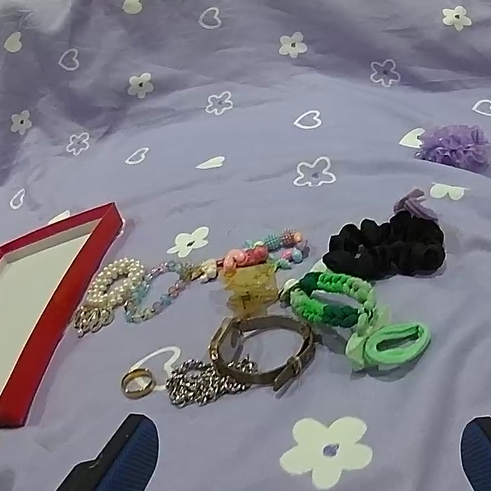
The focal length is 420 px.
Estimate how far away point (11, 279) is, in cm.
42.9
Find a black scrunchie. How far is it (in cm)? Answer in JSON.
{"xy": [408, 244], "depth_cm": 29.1}
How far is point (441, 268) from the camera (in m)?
0.29
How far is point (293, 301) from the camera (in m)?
0.28
